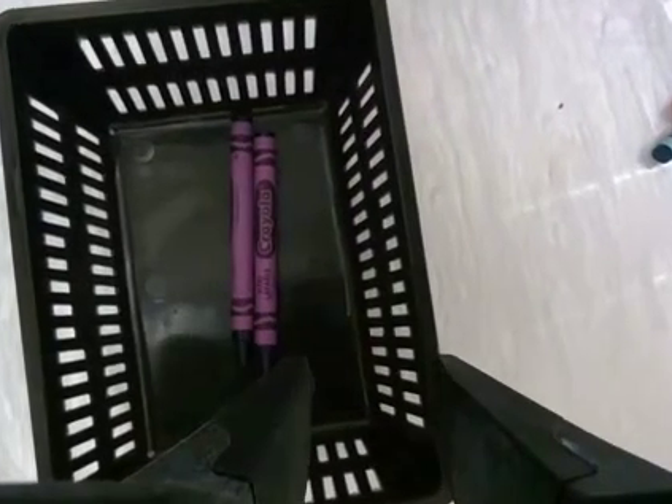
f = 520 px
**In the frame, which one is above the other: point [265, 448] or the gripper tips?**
The gripper tips

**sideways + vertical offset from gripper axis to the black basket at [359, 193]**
Right by 0.002 meters, up by 0.025 meters

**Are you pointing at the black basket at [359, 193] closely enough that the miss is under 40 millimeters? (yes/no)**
Yes

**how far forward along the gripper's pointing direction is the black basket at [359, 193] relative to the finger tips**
0.090 meters

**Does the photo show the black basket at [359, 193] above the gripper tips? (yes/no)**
Yes

